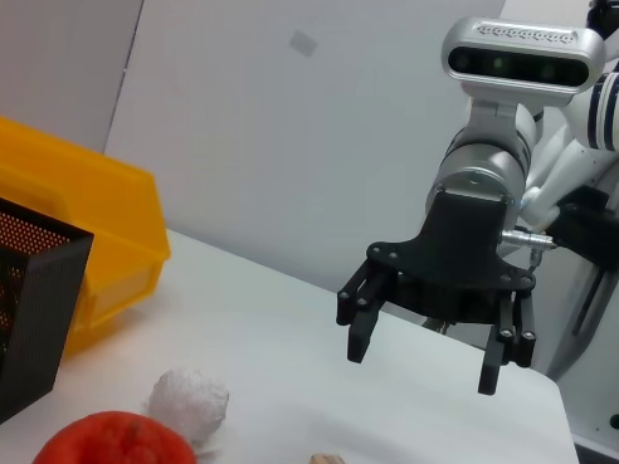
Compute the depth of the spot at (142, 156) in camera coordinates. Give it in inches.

38.0 in

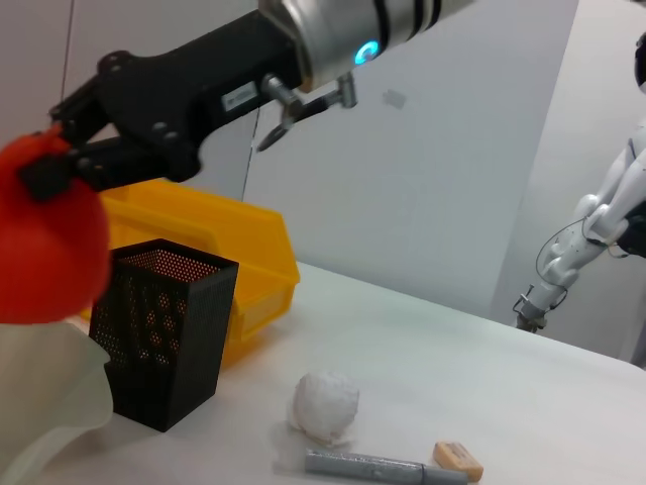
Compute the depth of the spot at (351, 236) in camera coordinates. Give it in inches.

36.7 in

